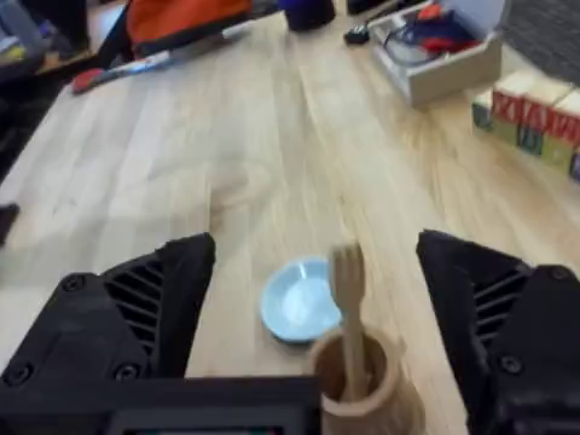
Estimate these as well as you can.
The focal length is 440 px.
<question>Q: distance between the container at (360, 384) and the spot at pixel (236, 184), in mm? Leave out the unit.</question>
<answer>312</answer>
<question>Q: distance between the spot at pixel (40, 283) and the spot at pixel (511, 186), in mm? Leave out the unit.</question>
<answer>501</answer>
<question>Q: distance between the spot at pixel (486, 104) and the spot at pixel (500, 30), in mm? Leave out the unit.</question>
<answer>111</answer>
